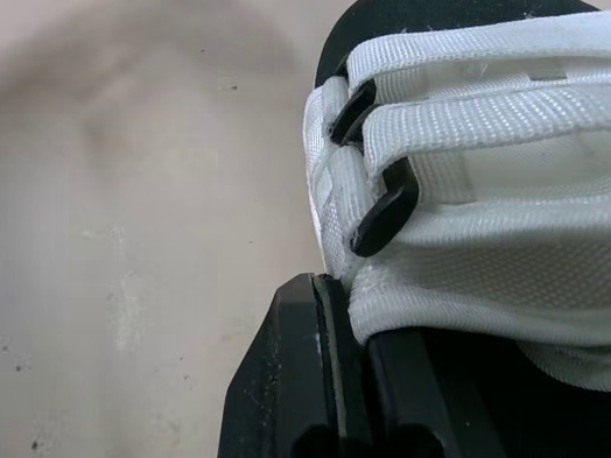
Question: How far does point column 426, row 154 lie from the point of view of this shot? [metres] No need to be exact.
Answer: Depth: 0.06 metres.

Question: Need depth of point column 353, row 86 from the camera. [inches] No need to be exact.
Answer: Point column 353, row 86 sits about 3 inches away.

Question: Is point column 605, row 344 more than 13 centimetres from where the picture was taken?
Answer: No

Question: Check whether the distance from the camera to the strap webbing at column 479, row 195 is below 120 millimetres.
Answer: Yes

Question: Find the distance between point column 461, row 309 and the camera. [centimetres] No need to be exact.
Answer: Around 6 centimetres.

